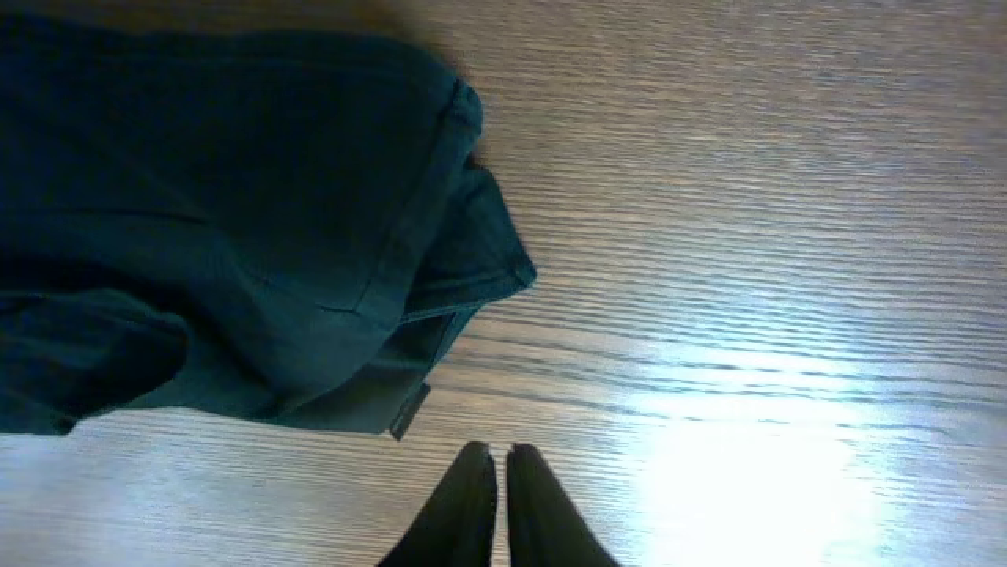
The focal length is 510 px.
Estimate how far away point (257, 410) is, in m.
0.180
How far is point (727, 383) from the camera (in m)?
0.172
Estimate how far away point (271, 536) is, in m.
0.205
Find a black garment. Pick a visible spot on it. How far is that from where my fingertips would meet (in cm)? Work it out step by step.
Where the fingertips would meet: at (497, 469), depth ≈ 9.5 cm
Black garment: at (260, 246), depth ≈ 16.4 cm
Ahead = object depth − fingertip depth = 16.4 − 9.5 = 6.9 cm
Right of the fingertips ≈ -7.7 cm
Down from the fingertips ≈ -4.6 cm
Distance = √(ahead² + right² + down²) = √(6.9² + (-7.7)² + (-4.6)²) = 11.3 cm
